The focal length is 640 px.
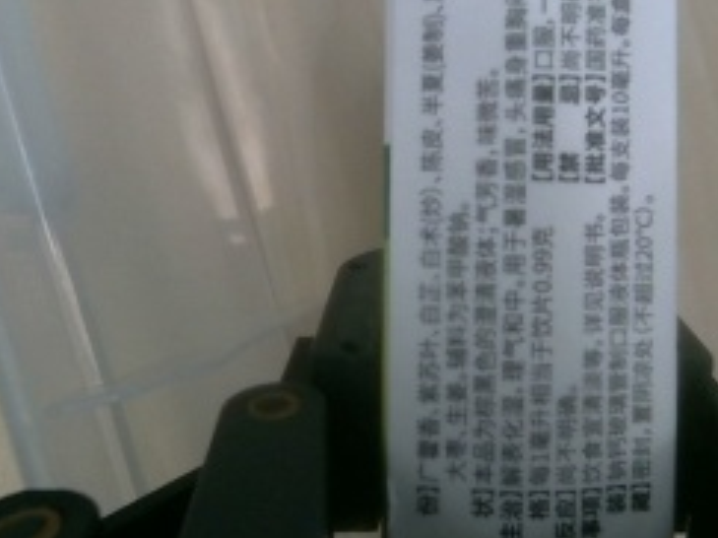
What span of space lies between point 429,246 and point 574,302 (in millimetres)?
16

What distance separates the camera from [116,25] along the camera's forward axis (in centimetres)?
17.6

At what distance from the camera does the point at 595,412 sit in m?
0.063

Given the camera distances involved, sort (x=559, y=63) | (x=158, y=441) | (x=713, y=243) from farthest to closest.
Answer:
(x=158, y=441) → (x=713, y=243) → (x=559, y=63)

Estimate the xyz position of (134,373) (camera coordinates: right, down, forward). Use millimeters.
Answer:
(-63, 29, 188)

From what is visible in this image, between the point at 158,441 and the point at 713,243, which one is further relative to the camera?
the point at 158,441

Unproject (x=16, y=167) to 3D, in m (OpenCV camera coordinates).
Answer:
(-0.093, -0.028, 0.183)

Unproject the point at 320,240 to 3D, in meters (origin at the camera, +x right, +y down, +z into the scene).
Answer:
(-0.010, -0.008, 0.179)

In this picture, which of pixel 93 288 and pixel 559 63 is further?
pixel 93 288

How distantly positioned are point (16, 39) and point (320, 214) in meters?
0.093

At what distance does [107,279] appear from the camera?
7.27 inches

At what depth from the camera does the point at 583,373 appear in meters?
0.063

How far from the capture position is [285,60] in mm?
173

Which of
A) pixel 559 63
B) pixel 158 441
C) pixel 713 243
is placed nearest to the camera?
pixel 559 63

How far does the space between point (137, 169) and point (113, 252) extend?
24mm

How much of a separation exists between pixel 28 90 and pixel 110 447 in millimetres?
102

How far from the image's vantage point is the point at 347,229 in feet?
0.583

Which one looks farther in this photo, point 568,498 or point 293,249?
point 293,249

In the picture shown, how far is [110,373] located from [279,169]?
0.246 ft

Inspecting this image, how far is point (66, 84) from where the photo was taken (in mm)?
179

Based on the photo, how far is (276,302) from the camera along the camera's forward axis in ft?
0.595

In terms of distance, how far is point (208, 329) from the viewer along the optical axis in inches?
7.25

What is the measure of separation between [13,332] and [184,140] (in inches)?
2.87
